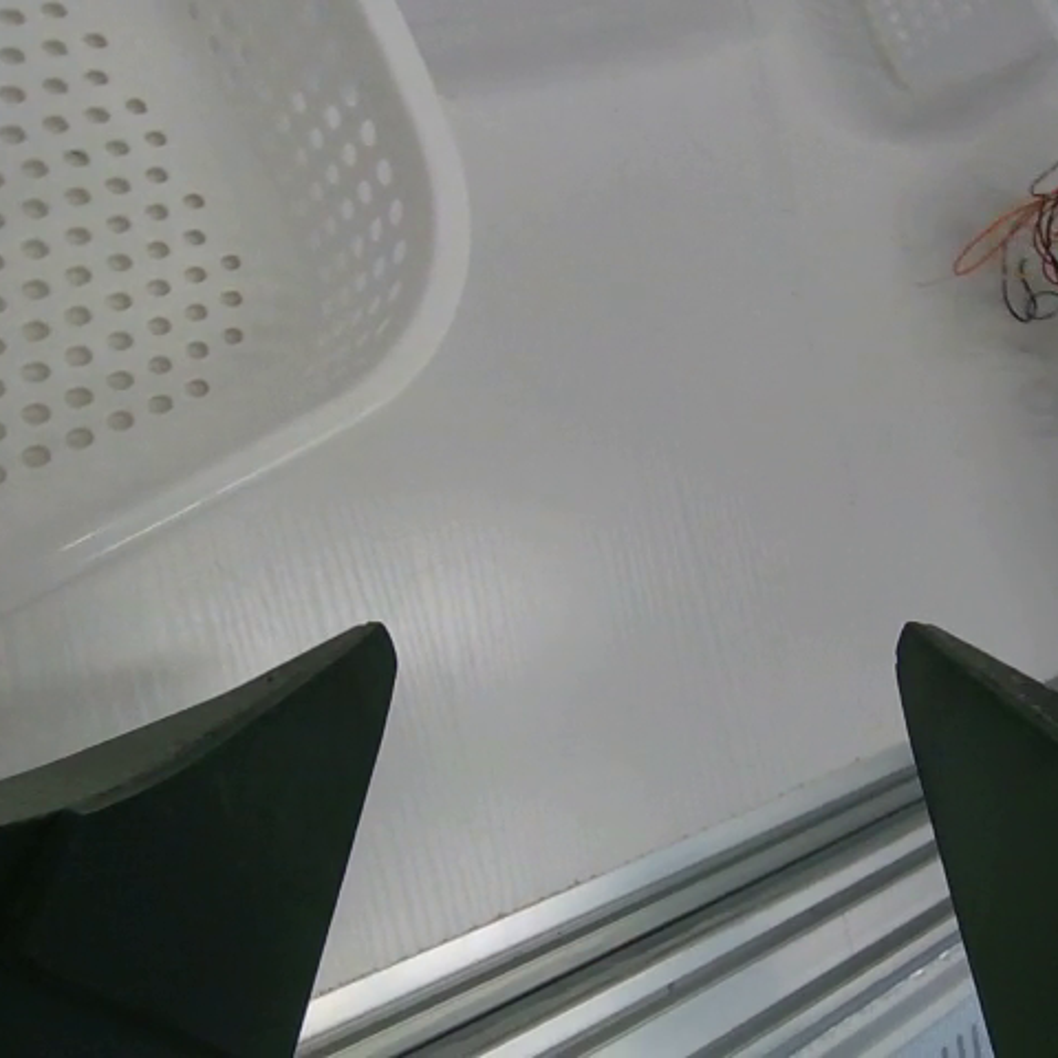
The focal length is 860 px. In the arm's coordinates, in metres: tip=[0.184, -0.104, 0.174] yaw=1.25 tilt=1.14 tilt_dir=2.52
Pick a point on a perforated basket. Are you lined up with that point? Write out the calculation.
Perforated basket: at (208, 225)
Where the gripper would land, going straight down: (363, 675)
Error right in the picture ≈ -0.059 m
Error up in the picture ≈ 0.146 m
Picture right, in the arm's axes = (cos(yaw), sin(yaw)) = (cos(1.25), sin(1.25)) = (0.315, 0.949)
Picture up, in the arm's axes = (-sin(yaw), cos(yaw)) = (-0.949, 0.315)
Move = error right × picture right + error up × picture up = -0.059 × (0.315, 0.949) + 0.146 × (-0.949, 0.315) = (-0.157, -0.010) m
Goal = tip + move = (0.184, -0.104) + (-0.157, -0.010) = (0.027, -0.114) m
Length of the move = √((-0.157)² + (-0.010)²) = 0.157 m
Lined up (within 0.02 m)? 0.157 ≥ 0.02, so no
